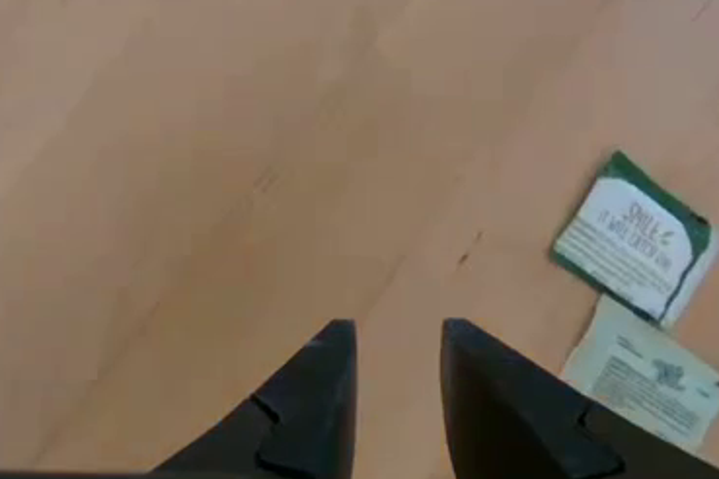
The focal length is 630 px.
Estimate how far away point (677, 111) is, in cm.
20.0
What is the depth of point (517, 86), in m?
0.185
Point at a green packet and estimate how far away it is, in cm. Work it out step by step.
Pixel: (638, 244)
Edges: (608, 293), (670, 196)
Span in the image = sqrt((670 - 608)^2 + (293 - 196)^2) = 115 px
Real span ≈ 3.7 cm
Depth = focal length * real span / span in the image = 630 * 3.7 / 115 = 20.3 cm
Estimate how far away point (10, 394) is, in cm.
15.6
